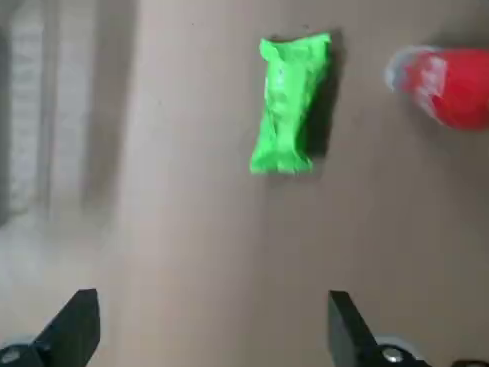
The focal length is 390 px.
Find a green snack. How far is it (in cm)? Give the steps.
Location: (290, 104)
Edge pixels: (284, 172), (295, 41)
Size in pixels = sqrt((295 - 284)^2 + (172 - 41)^2) = 131 px
Actual size ≈ 11.4 cm
Distance from the camera = focal length * actual size / size in pixels = 390 * 11.4 / 131 = 33.9 cm
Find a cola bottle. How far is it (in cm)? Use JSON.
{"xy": [476, 102], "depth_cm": 22.1}
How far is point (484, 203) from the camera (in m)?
0.353
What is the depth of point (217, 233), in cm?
39.2
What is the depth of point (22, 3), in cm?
34.3
